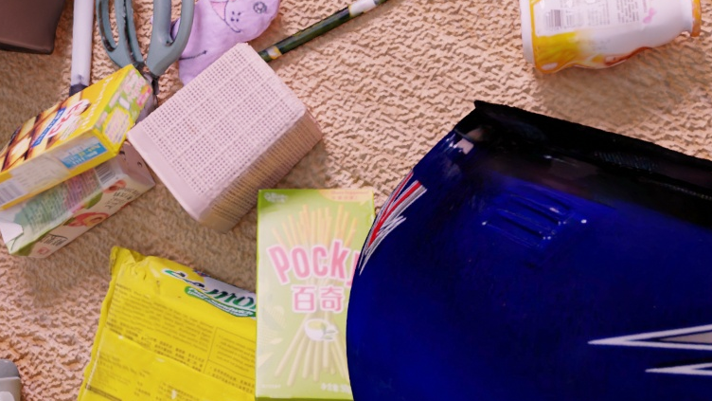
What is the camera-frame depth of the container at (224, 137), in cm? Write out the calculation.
Opposite edges: (169, 193), (293, 91)
Actual size across the view ≈ 11.9 cm
Size in the image = √((293 - 169)² + (193 - 91)²) = 161 px
Focal length ≈ 870 px
Depth = focal length · actual size / size in the image = 870 · 11.9 / 161 = 64.3 cm
